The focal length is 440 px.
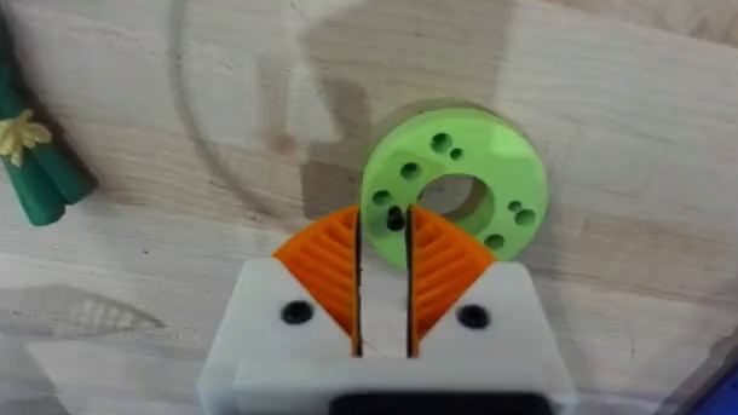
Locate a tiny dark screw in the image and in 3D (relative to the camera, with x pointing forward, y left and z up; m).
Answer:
(396, 217), at (0.218, -0.013, -0.005)

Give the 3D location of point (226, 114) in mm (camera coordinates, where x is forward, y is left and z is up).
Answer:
(210, 67, 44)

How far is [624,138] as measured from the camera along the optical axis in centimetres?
21.3

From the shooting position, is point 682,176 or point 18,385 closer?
point 682,176

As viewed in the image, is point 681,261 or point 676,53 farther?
point 681,261

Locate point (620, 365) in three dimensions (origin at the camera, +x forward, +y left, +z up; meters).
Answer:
(0.291, -0.166, -0.105)

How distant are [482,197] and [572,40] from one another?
81 mm

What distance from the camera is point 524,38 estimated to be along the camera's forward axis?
19.1cm

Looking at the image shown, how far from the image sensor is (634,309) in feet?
0.874

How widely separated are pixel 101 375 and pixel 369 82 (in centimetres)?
26.9

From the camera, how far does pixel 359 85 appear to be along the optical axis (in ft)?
0.664

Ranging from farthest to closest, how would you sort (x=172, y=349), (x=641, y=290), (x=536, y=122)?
(x=172, y=349) → (x=641, y=290) → (x=536, y=122)

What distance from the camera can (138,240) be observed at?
0.247 m

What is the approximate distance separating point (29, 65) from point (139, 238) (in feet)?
0.319

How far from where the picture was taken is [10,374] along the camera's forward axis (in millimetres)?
303

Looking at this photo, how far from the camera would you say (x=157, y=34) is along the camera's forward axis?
0.193 m

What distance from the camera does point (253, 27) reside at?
0.627ft

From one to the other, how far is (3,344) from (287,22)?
28.0cm

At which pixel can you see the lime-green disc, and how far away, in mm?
[495, 172], 201 mm
